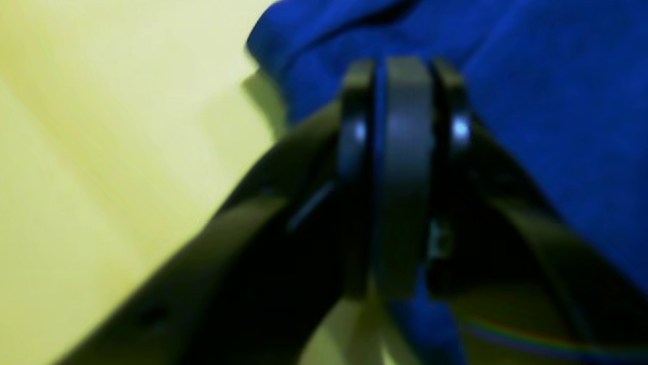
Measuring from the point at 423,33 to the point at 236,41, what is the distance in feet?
0.196

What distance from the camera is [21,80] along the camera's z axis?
16.0 centimetres

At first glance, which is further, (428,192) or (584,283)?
(428,192)

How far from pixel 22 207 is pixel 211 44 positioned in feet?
0.219

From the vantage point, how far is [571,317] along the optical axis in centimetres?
6.0

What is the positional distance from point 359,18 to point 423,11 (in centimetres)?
2.6

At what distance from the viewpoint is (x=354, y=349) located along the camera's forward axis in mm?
157

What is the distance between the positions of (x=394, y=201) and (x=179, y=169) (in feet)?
0.280

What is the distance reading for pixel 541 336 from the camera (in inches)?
2.62

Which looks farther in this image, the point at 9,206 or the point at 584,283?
the point at 9,206

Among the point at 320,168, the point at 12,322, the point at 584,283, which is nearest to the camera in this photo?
the point at 584,283

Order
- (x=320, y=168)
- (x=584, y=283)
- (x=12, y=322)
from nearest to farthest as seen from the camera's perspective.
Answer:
(x=584, y=283) → (x=320, y=168) → (x=12, y=322)

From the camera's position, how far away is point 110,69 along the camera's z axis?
0.166m

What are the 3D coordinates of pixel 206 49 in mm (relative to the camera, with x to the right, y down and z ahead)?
(-35, -41, 173)

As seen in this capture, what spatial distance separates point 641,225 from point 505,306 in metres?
0.125

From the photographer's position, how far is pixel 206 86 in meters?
0.170

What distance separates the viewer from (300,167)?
9.1cm

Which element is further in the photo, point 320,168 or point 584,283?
point 320,168

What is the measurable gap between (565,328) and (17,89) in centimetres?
15.3

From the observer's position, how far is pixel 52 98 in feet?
0.528

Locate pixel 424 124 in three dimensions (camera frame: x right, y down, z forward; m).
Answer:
(0.017, -0.010, 0.093)

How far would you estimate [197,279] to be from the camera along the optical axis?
0.229ft

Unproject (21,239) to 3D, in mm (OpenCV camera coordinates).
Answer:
(-74, 13, 150)
